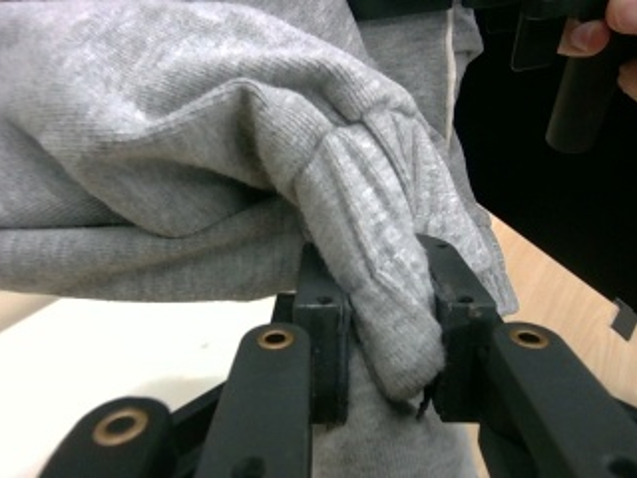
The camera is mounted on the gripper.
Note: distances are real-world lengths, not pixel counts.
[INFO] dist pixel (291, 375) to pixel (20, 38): 9.5 centimeters
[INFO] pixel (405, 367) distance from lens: 7.6 centimeters
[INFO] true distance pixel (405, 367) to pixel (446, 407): 1.2 centimeters
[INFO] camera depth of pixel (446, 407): 7.8 centimeters
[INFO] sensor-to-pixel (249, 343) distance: 6.9 centimeters
